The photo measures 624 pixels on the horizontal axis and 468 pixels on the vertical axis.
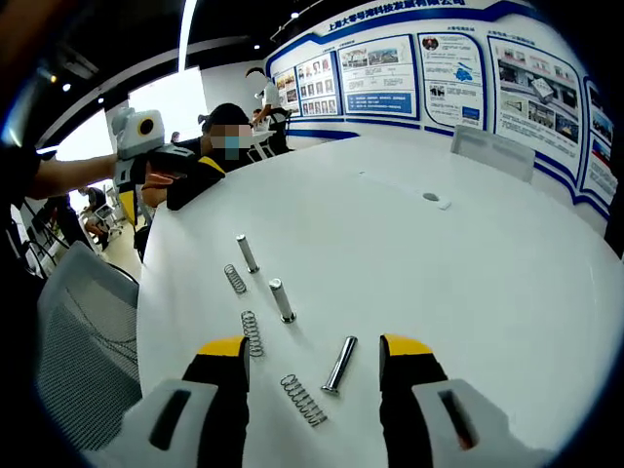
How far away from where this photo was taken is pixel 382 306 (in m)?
0.209

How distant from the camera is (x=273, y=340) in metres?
0.191

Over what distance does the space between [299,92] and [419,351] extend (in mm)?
4121

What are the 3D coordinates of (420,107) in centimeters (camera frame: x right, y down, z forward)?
(111.1, -141.4, 163.2)

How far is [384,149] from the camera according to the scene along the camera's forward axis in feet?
2.547

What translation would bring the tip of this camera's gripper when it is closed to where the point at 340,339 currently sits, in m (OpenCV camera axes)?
(0.021, 0.035, 0.060)

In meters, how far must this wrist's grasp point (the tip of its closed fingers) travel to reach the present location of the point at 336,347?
0.068

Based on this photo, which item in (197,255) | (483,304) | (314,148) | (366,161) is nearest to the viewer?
(483,304)

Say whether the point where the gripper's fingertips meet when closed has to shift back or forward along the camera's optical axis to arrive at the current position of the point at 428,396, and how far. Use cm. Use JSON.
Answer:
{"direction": "back", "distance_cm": 7.9}

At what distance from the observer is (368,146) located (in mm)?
835

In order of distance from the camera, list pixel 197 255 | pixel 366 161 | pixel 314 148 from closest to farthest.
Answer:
pixel 197 255
pixel 366 161
pixel 314 148

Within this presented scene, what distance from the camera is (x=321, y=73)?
95.74 inches

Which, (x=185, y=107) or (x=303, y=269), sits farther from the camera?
(x=185, y=107)

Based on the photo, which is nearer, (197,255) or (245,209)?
(197,255)

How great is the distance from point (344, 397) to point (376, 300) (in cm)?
11.2

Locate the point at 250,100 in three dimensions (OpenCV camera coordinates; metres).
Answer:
(-1.466, -3.143, 3.660)

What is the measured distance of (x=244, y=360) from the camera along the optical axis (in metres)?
0.082

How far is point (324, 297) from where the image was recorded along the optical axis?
23.0cm

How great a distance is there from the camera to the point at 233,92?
132.67 inches

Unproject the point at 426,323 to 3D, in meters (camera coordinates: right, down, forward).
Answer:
(0.116, 0.086, 0.181)

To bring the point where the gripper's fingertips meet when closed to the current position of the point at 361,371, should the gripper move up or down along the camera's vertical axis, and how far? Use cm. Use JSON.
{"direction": "down", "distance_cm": 5.5}

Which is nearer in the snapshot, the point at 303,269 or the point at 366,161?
the point at 303,269

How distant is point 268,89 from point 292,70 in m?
1.483

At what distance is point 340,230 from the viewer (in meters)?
0.334

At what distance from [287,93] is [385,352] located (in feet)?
14.871

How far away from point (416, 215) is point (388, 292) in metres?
0.189

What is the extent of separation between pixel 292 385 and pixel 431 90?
2.384 meters
